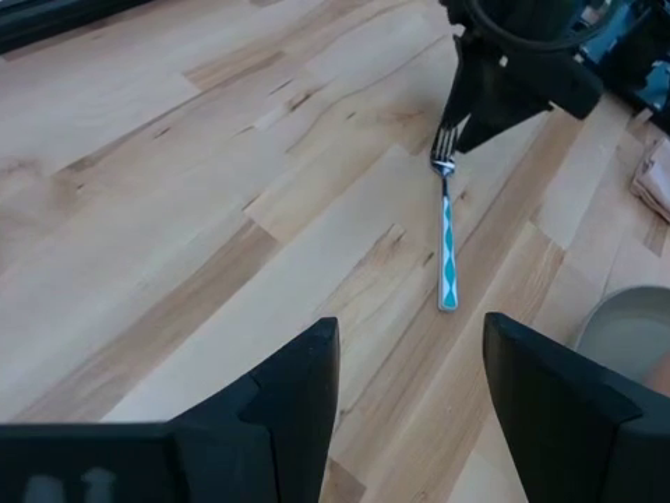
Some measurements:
> If I drew a straight line from point [122, 404] to the fork at [447, 252], how long would it be?
Around 9.1in.
> For point [155, 302] and the fork at [447, 252], whose distance to the camera is larger?
The fork at [447, 252].
> Distance of point [76, 238] from the lens?
Around 10.7in.
> Distance between point [377, 112] and point [32, 431] please
Around 15.4in.
> How far off is point [432, 410] from whoever took this picture?
Around 11.0in.
